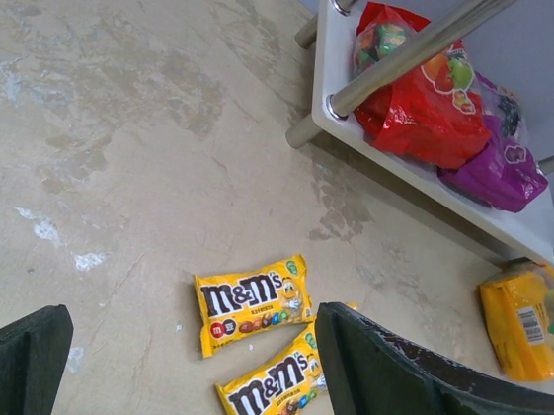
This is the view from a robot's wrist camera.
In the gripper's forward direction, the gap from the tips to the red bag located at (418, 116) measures twenty-seven centimetres.
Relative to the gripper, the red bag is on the right.
